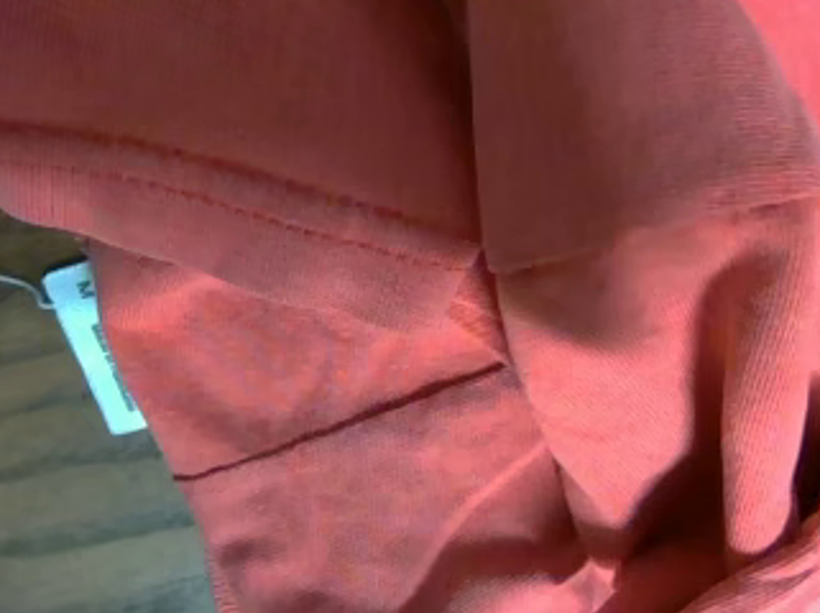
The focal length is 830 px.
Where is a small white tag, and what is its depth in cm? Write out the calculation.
Position in the image: (70, 289)
Edge pixels: (64, 269), (123, 433)
Apparent size = √((123 − 64)² + (433 − 269)²) = 174 px
Actual size ≈ 3.2 cm
Distance = focal length × actual size ÷ apparent size = 830 × 3.2 ÷ 174 = 15.3 cm
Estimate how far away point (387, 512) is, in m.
0.15
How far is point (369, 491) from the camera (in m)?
0.15
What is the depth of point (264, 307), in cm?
14.0
